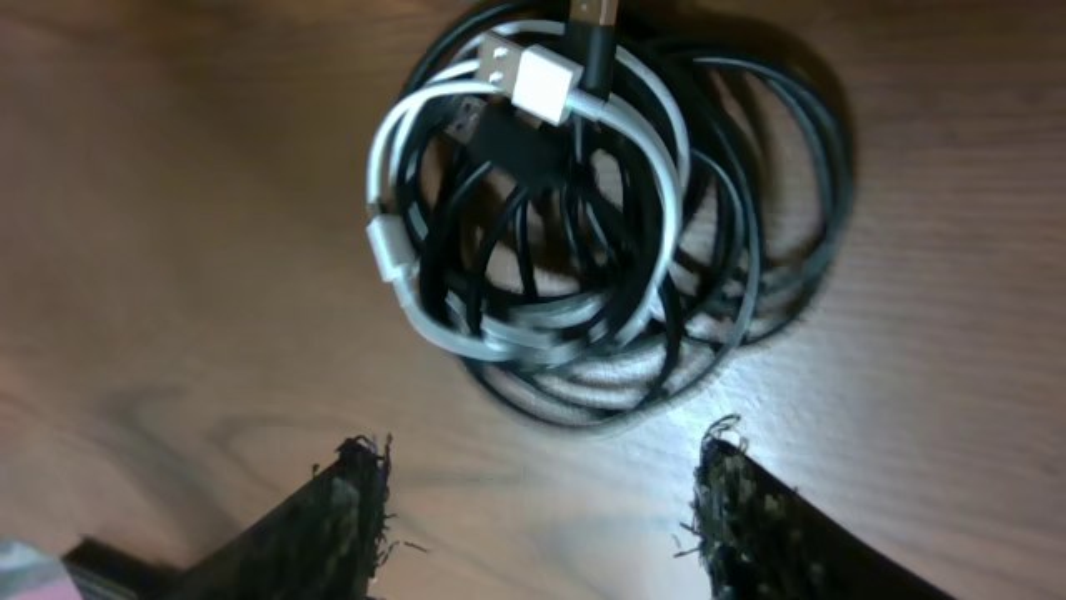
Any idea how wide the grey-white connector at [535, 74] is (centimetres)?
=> 1.4 cm
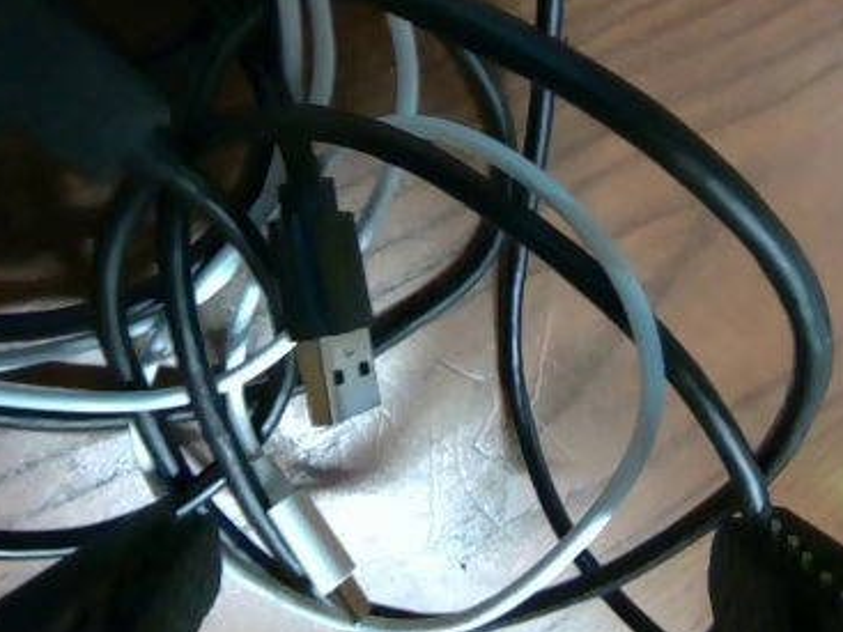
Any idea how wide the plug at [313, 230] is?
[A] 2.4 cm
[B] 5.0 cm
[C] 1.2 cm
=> [C] 1.2 cm
